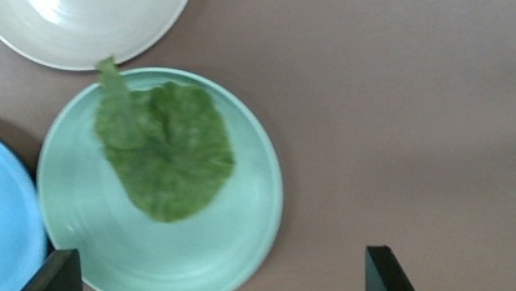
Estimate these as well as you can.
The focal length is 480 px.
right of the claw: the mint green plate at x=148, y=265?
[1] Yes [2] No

2

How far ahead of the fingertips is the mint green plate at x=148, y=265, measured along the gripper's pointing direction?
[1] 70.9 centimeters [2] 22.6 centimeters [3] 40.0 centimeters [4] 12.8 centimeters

2

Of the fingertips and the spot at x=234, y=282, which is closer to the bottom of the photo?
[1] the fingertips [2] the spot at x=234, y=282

2

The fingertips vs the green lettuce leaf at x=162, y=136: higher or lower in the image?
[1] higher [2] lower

2

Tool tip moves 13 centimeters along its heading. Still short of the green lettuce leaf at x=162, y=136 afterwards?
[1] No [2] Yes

2

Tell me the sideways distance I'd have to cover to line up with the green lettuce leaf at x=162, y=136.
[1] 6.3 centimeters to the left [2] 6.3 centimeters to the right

1

